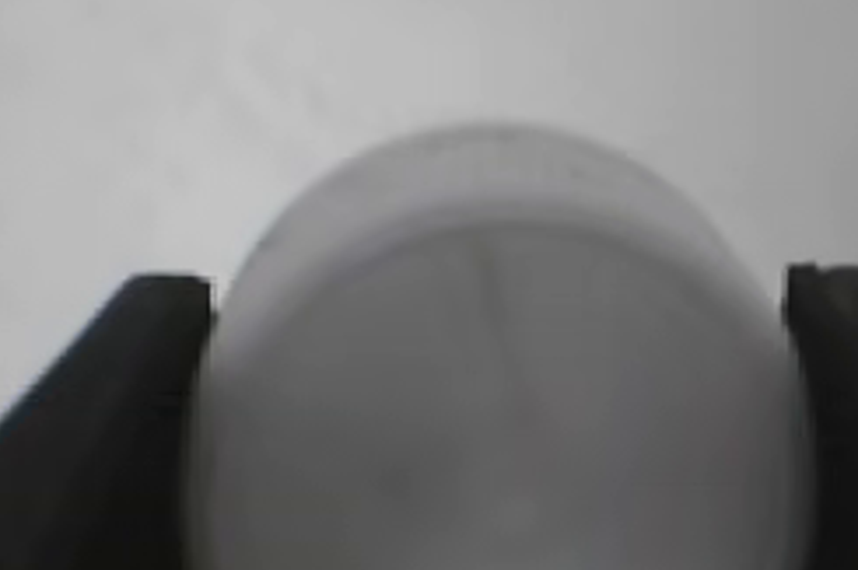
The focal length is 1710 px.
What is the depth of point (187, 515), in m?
0.10
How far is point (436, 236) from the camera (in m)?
0.10
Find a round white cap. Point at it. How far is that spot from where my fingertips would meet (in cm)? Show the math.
Where the fingertips would meet: pixel (506, 397), depth ≈ 12.1 cm
Round white cap: pixel (499, 466), depth ≈ 10.1 cm
Forward = object depth - fingertip depth = 10.1 - 12.1 = -2.0 cm
Right of the fingertips ≈ 0.0 cm
Down from the fingertips ≈ 0.0 cm
Total distance = √(forward² + right² + down²) = √((-2.0)² + 0.0² + 0.0²) = 2.0 cm
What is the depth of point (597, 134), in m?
0.28
